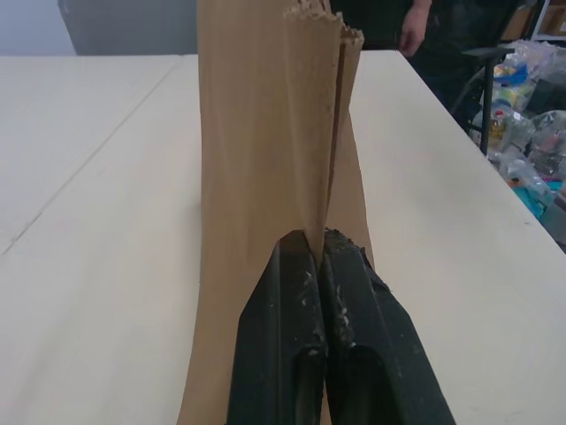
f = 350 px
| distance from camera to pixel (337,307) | 6.4 cm |
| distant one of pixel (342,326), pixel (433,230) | Pixel (433,230) |
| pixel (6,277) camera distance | 22.2 cm |
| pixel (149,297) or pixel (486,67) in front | Pixel (149,297) |
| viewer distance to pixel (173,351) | 18.0 cm |
